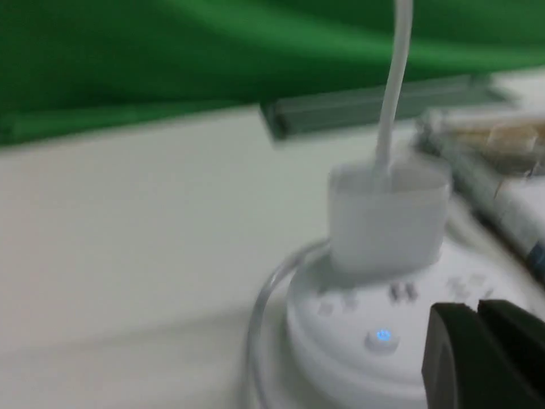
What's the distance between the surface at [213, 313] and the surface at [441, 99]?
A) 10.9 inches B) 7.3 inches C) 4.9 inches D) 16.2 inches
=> D
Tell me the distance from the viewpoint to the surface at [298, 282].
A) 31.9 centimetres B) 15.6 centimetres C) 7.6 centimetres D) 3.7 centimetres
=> A
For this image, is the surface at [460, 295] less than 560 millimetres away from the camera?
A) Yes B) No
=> A
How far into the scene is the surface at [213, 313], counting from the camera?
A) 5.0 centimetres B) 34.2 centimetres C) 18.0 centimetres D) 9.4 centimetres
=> B
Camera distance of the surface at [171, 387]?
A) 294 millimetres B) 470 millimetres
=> A
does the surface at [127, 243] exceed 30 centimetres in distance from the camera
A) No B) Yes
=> B
